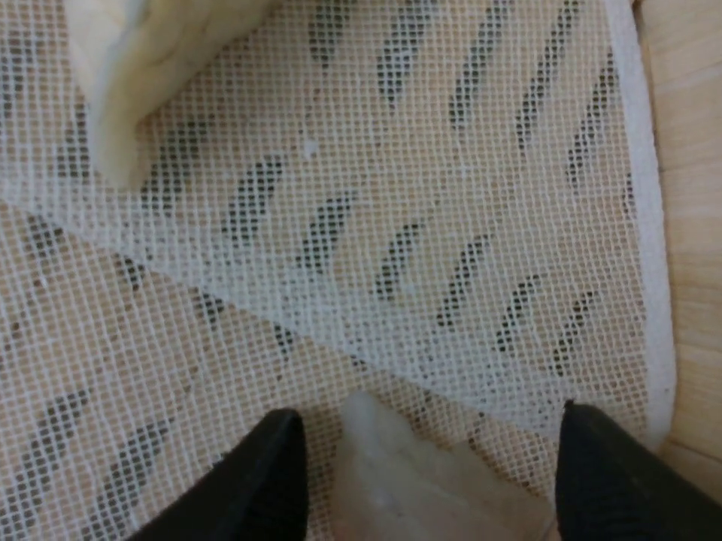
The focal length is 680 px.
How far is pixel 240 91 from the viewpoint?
118 mm

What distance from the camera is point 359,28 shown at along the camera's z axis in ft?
0.401

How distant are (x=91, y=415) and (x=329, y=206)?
0.052 m

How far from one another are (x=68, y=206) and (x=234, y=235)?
2.6 cm

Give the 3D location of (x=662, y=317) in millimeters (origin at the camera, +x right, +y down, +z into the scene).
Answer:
(59, 9, 131)

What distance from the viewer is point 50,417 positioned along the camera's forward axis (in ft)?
0.367

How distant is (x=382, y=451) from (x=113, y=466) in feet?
0.144

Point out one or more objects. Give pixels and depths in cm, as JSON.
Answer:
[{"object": "translucent dumpling", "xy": [426, 481], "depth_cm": 12.1}]

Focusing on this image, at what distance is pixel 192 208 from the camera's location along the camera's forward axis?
11.6cm

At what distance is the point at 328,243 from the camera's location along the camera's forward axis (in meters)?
0.121

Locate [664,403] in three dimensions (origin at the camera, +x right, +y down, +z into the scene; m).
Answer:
(0.060, 0.026, 0.130)

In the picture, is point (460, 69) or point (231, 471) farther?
point (460, 69)

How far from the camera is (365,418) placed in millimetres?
120

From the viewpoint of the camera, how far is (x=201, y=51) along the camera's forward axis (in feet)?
0.358

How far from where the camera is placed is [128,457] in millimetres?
114

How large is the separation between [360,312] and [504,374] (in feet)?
0.097

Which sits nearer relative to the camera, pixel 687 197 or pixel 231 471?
pixel 231 471
